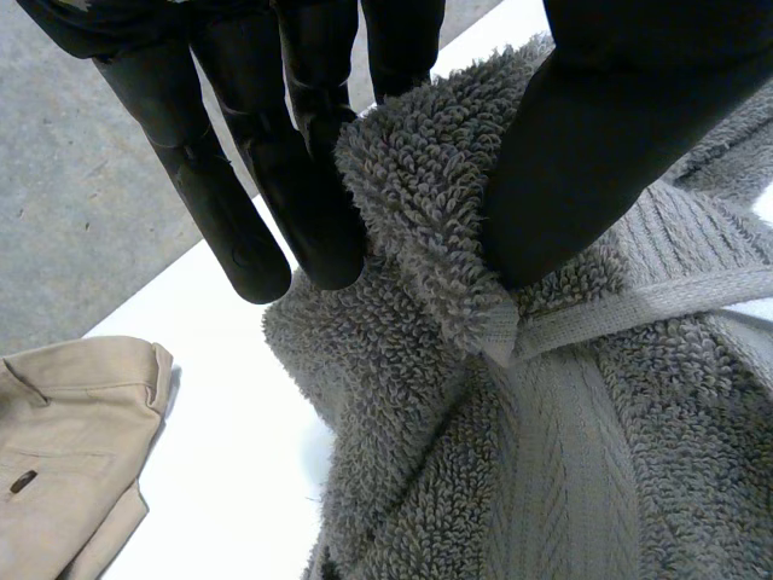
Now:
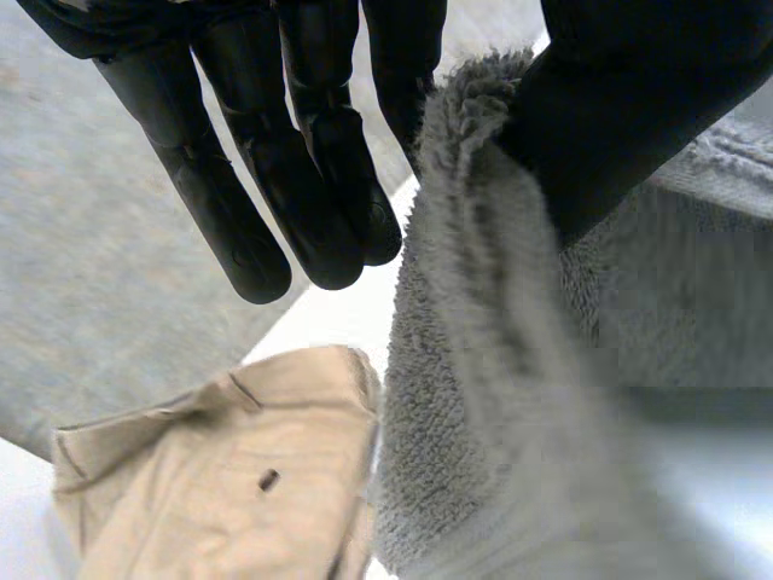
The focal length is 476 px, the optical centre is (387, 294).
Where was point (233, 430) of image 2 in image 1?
[12, 425]
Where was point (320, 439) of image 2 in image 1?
[94, 438]
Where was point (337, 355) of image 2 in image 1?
[126, 349]
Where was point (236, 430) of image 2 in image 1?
[14, 425]
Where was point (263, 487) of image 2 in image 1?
[15, 490]
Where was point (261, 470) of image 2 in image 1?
[21, 471]
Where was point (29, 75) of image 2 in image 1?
out of view
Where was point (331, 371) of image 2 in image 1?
[118, 366]
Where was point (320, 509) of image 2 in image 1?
[63, 515]
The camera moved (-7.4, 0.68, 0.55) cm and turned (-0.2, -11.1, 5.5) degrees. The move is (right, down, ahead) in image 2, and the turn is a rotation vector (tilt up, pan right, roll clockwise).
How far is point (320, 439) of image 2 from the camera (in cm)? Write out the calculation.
Match in image 1: (94, 438)
Lens distortion: small
With the camera's turn undone = (94, 438) rotated by (0.2, 11.1, -5.5) degrees = (222, 444)
Parallax in x = 222 - 320 = -98 px
Pixels from centre = 222 - 387 = -165 px
Depth = (focal length * move right - pixels from centre * move ahead) / parallax = (476 * (-7.4) - (-165) * 0.55) / (-98) = (-3522.4 - (-90.75)) / (-98) = -3431.65 / (-98) = 35.0 cm
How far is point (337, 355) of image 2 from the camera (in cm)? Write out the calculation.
Match in image 1: (126, 349)
Lens distortion: small
With the camera's turn undone = (126, 349) rotated by (0.2, 11.1, -5.5) degrees = (241, 362)
Parallax in x = 241 - 337 = -96 px
Pixels from centre = 241 - 387 = -146 px
Depth = (focal length * move right - pixels from centre * move ahead) / parallax = (476 * (-7.4) - (-146) * 0.55) / (-96) = (-3522.4 - (-80.3)) / (-96) = -3442.1 / (-96) = 35.9 cm
